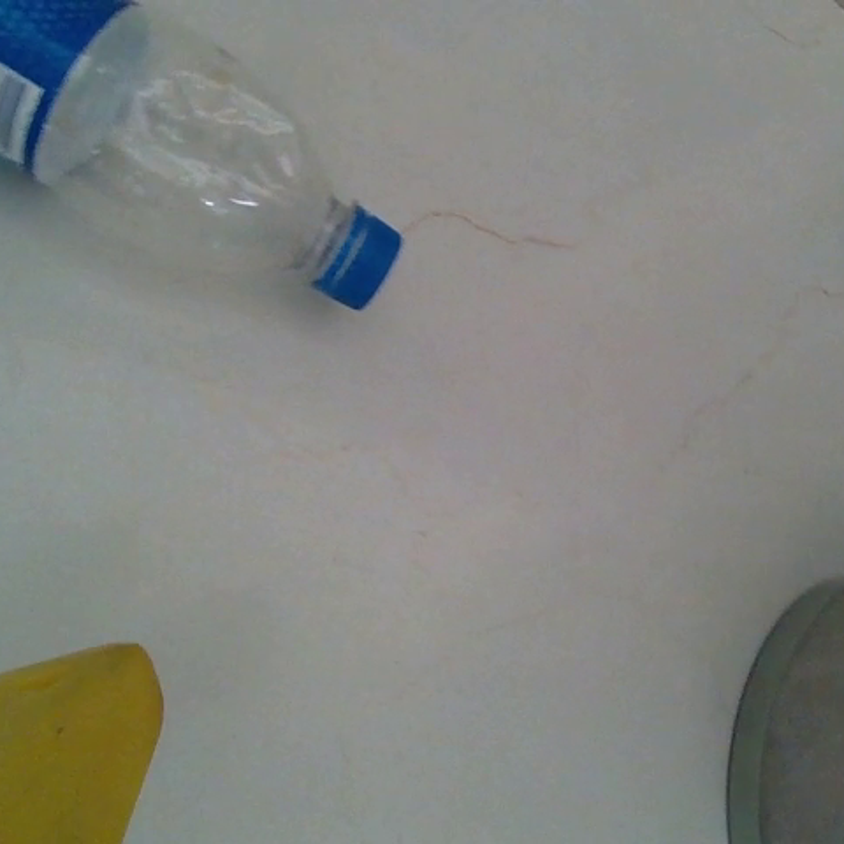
So in this shot, is the blue-capped bottle right or left of the blue cap seen at <359, 268>? Answer: Left
The blue-capped bottle stays where it is. Does the blue cap seen at <359, 268> need to move up or down in the image to get there? Answer: Up
Would the fingertips end up beyond the blue cap seen at <359, 268> if the gripper moved forward exactly 10 centimeters? Answer: No
